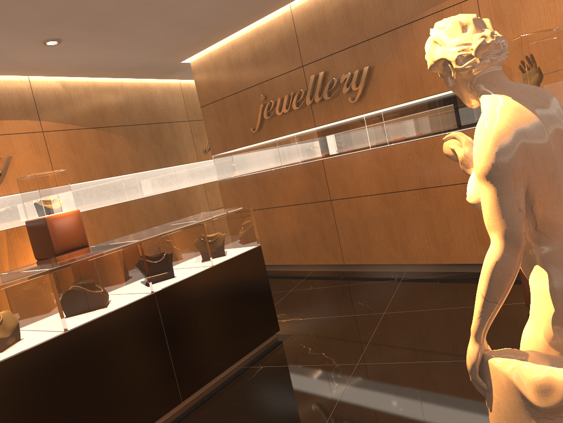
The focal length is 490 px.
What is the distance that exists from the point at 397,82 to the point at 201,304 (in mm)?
3083

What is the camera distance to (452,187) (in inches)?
194

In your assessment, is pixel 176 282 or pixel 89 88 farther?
pixel 89 88

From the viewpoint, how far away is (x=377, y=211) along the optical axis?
5625 mm

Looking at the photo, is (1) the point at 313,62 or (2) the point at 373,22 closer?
(2) the point at 373,22

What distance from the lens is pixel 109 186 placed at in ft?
23.7

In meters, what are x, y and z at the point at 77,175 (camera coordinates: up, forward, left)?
(0.50, 6.82, 2.86)

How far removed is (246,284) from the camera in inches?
162

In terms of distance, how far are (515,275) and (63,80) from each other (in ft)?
22.8

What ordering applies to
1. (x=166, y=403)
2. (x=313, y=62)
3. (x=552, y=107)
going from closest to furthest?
1. (x=552, y=107)
2. (x=166, y=403)
3. (x=313, y=62)

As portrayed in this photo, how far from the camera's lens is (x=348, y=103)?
18.3 ft

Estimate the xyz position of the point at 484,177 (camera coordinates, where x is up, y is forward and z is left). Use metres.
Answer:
(0.09, 1.23, -0.51)

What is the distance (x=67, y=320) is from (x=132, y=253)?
60 centimetres

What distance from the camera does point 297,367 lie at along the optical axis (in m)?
3.68

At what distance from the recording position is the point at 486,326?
4.25 feet

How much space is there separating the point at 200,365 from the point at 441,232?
114 inches

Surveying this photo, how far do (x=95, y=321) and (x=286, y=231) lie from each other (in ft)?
13.1

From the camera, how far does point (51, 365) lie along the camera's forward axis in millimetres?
2683

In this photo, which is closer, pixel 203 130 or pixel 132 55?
pixel 132 55

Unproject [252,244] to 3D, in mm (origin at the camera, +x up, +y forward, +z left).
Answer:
(-285, 4249, 252)

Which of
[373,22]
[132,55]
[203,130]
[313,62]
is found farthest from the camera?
[203,130]

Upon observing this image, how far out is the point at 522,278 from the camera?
12.2ft

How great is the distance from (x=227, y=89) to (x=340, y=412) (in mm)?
5082
